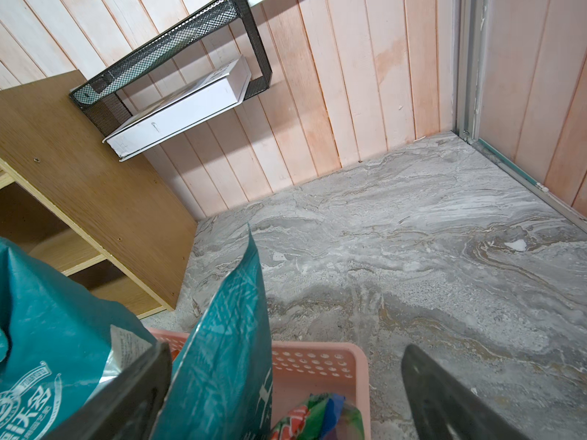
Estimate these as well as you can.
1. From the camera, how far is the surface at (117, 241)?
Approx. 407 millimetres.
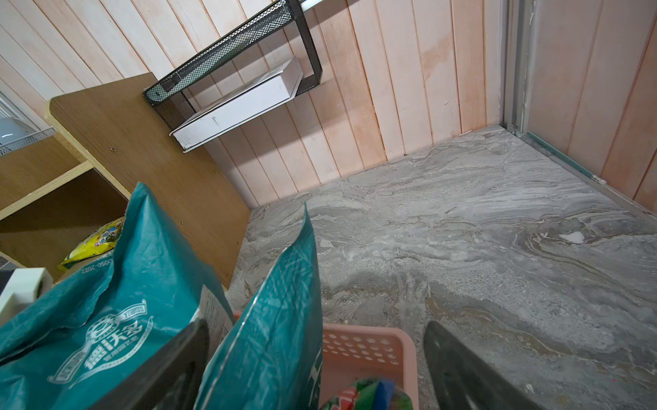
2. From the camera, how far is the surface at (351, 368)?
Approx. 289 millimetres.
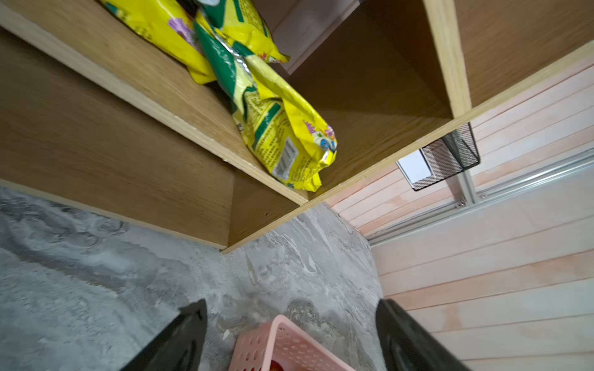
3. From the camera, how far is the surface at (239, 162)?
Approx. 173 millimetres.
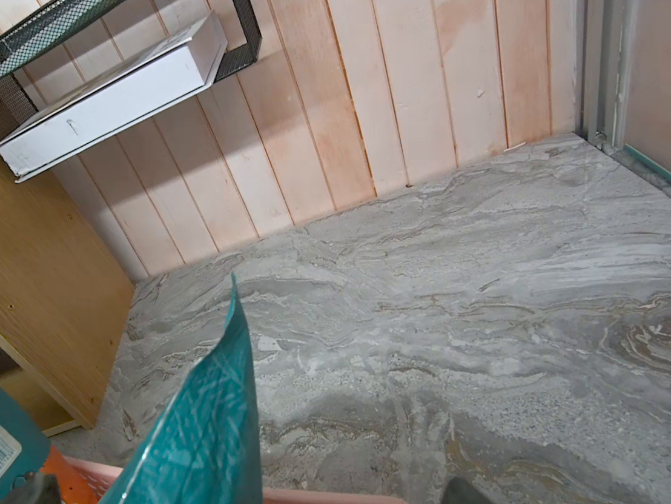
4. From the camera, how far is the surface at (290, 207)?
Approx. 647 millimetres.
